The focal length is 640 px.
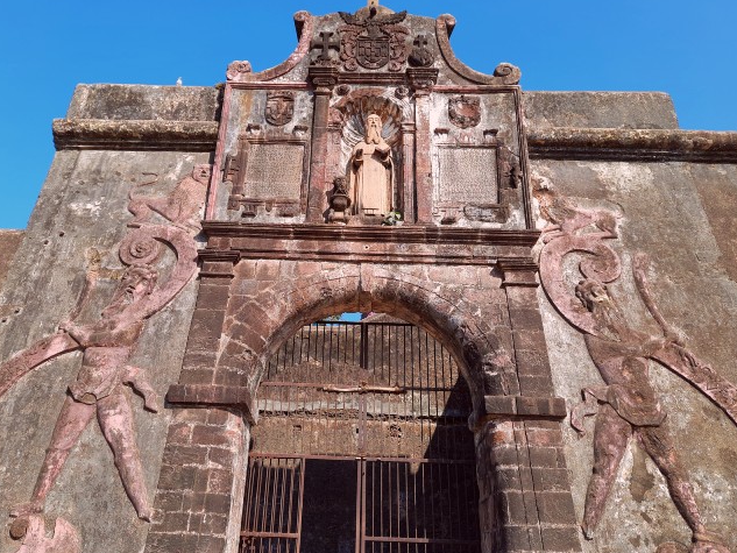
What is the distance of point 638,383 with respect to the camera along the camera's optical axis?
662 cm

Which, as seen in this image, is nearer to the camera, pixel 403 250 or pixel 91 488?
pixel 91 488

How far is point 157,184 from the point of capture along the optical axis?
7785 mm

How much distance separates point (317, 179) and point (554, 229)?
9.23 feet

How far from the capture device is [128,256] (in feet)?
23.6

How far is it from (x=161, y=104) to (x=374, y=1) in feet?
10.5

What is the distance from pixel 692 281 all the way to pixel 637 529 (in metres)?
2.89

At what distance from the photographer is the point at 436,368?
39.0 feet

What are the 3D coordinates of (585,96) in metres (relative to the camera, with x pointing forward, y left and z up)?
(8.76, -2.92, 2.44)

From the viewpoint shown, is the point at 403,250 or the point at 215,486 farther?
the point at 403,250

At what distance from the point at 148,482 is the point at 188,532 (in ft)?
2.02

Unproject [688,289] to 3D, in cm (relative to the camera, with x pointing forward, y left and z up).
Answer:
(730, -355, -14)

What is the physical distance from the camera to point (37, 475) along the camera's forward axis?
6001mm

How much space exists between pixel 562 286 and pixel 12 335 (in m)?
5.97

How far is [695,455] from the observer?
249 inches

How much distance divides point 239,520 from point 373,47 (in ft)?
19.3

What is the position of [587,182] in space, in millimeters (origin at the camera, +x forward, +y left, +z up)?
(7963, -2671, 1155)

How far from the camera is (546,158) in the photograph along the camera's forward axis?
8.12 meters

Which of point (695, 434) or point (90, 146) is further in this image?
point (90, 146)

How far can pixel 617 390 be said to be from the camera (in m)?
6.56

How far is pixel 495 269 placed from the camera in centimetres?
711
